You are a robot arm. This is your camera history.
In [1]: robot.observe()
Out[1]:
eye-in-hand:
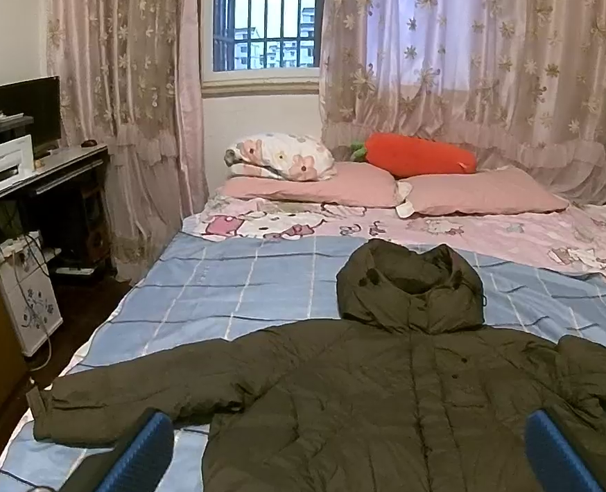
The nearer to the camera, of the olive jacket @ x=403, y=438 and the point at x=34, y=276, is the olive jacket @ x=403, y=438.
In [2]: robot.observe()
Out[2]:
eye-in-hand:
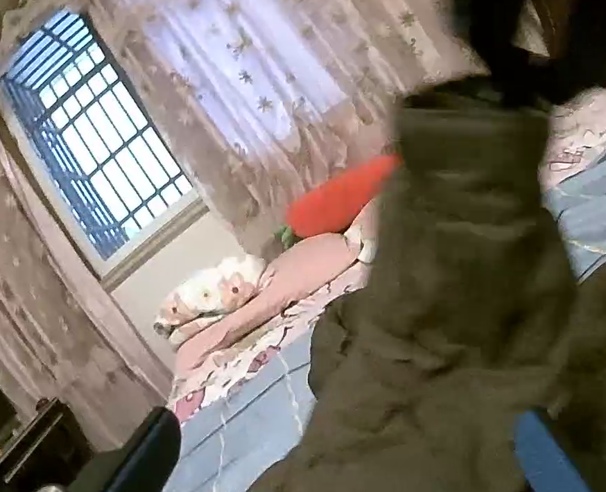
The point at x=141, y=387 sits 1.56 metres from the camera.
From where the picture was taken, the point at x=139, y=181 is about 2.32 metres away.
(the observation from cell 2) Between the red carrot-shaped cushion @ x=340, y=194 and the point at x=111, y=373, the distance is 1.11 metres.
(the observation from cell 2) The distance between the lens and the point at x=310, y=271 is 1.26 metres.
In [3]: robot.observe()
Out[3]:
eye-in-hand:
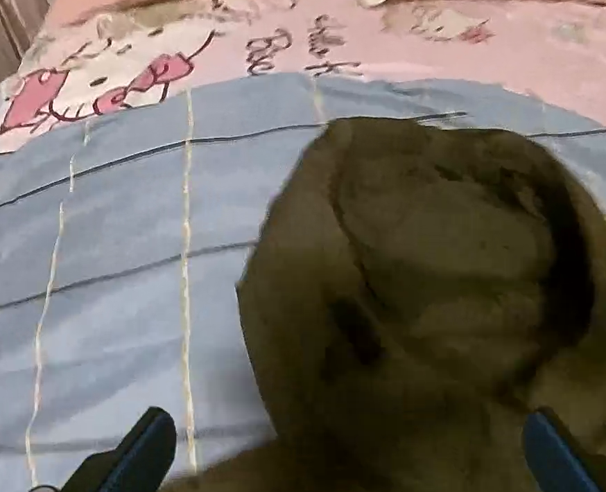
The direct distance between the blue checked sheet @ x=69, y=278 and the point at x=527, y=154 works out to 0.45 metres.
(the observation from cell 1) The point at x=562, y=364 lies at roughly 0.62 metres from the camera.
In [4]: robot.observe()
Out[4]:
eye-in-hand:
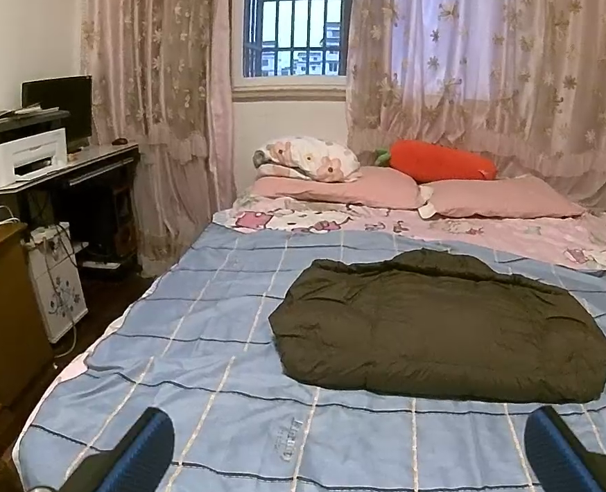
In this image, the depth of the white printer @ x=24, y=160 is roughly 1.36 metres.
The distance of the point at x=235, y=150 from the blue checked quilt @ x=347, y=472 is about 1.82 metres.
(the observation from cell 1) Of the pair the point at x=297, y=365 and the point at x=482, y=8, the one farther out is the point at x=482, y=8.
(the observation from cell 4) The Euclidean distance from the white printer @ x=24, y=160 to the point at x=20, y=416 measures 0.93 metres.
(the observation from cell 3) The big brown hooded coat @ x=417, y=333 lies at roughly 0.28 metres from the camera.
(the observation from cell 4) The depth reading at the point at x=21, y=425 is 1.16 metres.
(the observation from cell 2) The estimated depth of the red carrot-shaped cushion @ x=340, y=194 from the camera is 1.48 metres.
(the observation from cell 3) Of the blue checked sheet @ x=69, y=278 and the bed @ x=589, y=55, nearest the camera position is the blue checked sheet.
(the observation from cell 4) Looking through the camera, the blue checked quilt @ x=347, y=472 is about 0.48 metres away.
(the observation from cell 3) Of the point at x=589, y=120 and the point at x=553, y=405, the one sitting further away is the point at x=589, y=120.
